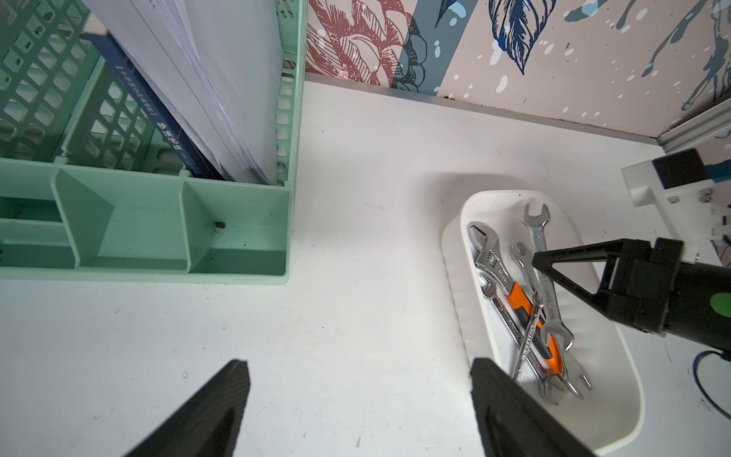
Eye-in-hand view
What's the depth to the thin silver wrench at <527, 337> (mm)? 307 mm
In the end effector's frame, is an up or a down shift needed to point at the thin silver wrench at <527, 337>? down
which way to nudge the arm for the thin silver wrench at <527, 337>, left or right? right
